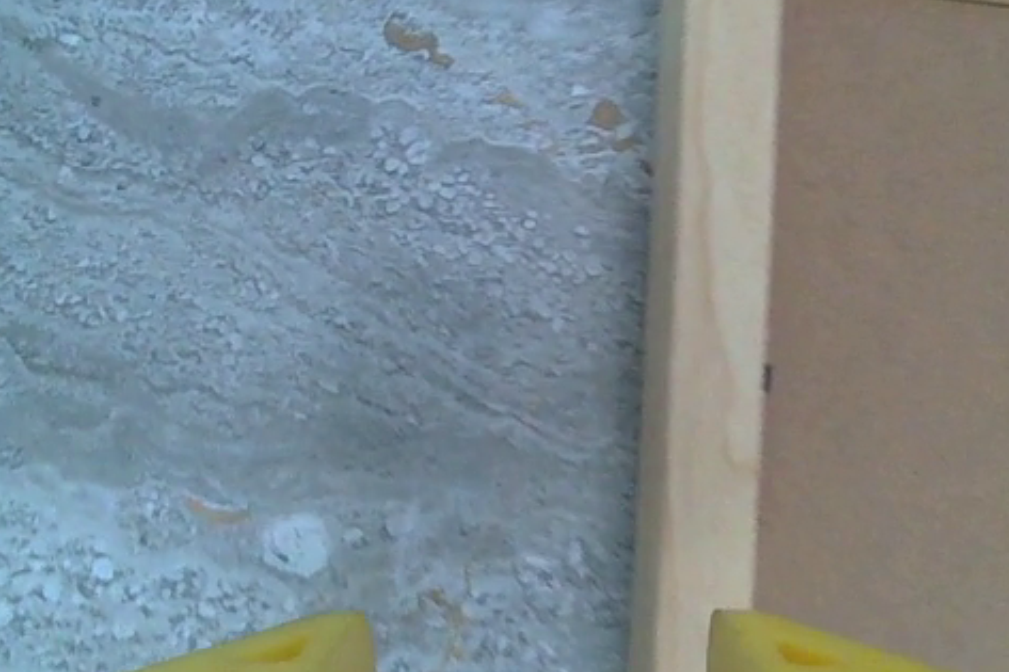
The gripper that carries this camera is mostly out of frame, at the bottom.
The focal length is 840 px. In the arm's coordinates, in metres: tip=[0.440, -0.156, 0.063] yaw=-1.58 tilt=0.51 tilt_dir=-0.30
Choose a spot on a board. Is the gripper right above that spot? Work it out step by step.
Board: at (929, 208)
Going straight down, the gripper lands at: (498, 568)
Error right in the image ≈ 0.074 m
Error up in the image ≈ 0.060 m
Image right, in the arm's axes = (cos(yaw), sin(yaw)) = (cos(-1.58), sin(-1.58)) = (-0.009, -1.000)
Image up, in the arm's axes = (-sin(yaw), cos(yaw)) = (1.000, -0.009)
Move = error right · image right + error up · image up = 0.074 · (-0.009, -1.000) + 0.060 · (1.000, -0.009) = (0.059, -0.075) m
Target = tip + move = (0.440, -0.156) + (0.059, -0.075) = (0.499, -0.231) m
Distance to move = √(0.059² + (-0.075)²) = 0.095 m
Lined up (within 0.02 m)? 0.095 ≥ 0.02, so no
